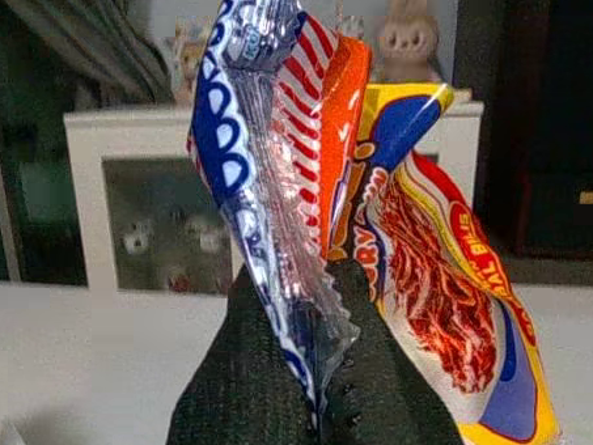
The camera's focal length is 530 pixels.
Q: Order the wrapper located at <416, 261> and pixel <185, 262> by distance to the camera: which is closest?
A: the wrapper located at <416, 261>
